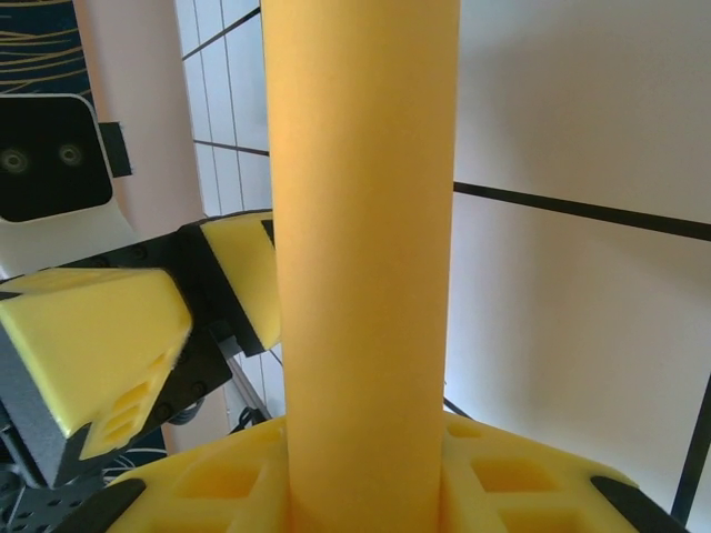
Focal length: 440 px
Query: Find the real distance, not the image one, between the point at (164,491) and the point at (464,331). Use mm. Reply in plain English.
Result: In the real scene, the point at (164,491) and the point at (464,331) are separated by 144mm, point to point.
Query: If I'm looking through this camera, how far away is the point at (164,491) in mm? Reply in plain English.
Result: In this image, the depth of the point at (164,491) is roughly 61mm.
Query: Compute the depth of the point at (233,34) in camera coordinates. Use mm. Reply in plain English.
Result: The point at (233,34) is at a depth of 366mm.
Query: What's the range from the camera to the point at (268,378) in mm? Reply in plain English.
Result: The depth of the point at (268,378) is 487mm.
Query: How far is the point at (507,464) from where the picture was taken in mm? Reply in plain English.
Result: The point at (507,464) is at a depth of 70mm.
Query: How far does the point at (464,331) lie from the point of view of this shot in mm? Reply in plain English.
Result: The z-distance from the camera to the point at (464,331) is 185mm.
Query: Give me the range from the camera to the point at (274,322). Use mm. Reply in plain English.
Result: From where the picture was taken, the point at (274,322) is about 166mm away.
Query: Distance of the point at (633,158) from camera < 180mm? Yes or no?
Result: Yes
